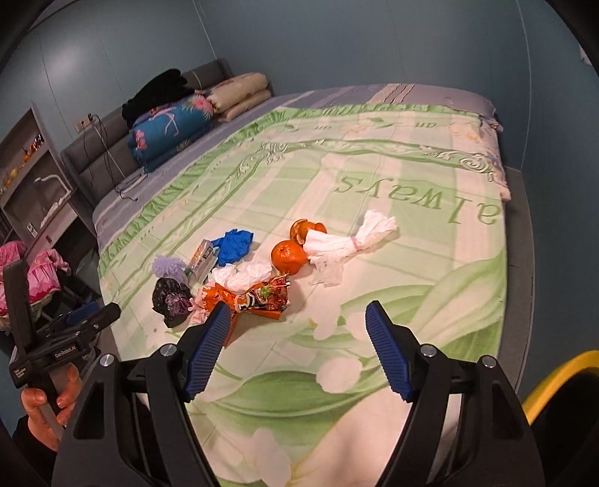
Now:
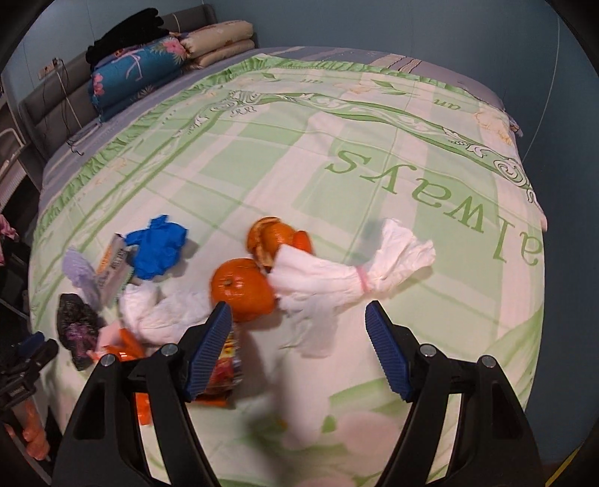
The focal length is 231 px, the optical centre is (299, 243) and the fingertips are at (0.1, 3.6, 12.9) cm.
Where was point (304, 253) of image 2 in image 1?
[321, 232]
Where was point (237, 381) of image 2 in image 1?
[287, 304]
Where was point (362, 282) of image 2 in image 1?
[353, 242]
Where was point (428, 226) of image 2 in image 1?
[399, 212]
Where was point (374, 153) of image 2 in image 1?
[365, 176]
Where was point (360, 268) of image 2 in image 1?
[353, 236]
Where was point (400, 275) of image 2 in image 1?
[374, 236]
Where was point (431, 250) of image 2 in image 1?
[393, 220]
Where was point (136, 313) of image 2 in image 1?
[223, 278]
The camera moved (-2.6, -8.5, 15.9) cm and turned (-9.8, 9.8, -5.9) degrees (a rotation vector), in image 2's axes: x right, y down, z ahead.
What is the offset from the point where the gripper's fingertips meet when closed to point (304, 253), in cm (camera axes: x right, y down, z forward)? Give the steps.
In image 1: (321, 232)
Lens distortion: small
Without the rotation = (321, 232) rotated by (9.8, -9.8, 5.9) degrees = (285, 192)
Shift in y = 192 - 253 = -61 px
Pixels from centre = 192 - 243 = -51 px
Depth = (focal length * move down - pixels from centre * move ahead) / shift = (231 * (-8.5) - (-51) * 15.9) / (-61) = (-1963.5 - (-810.9)) / (-61) = -1152.6 / (-61) = 18.9 cm
Right of the camera = (x - centre x) * depth / focal length = (304 - 299) * 18.9 / 231 = 0.4 cm
Down from the camera = (y - centre y) * depth / focal length = (253 - 243) * 18.9 / 231 = 0.8 cm
From the fingertips = (right, down, depth) - fingertips = (0.4, 0.8, 18.9) - (0.1, 3.6, 12.9) = (0.3, -2.8, 6.0) cm
Between the fingers? no
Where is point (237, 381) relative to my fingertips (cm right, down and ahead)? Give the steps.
In image 1: (287, 304)
Lens distortion: too large to triangulate
Estimated depth ≈ 14.4 cm
Right of the camera ≈ -4.5 cm
Down from the camera ≈ 10.2 cm
From the fingertips = (right, down, depth) - fingertips = (-4.5, 10.2, 14.4) - (0.1, 3.6, 12.9) = (-4.6, 6.6, 1.5) cm
Between the fingers? no
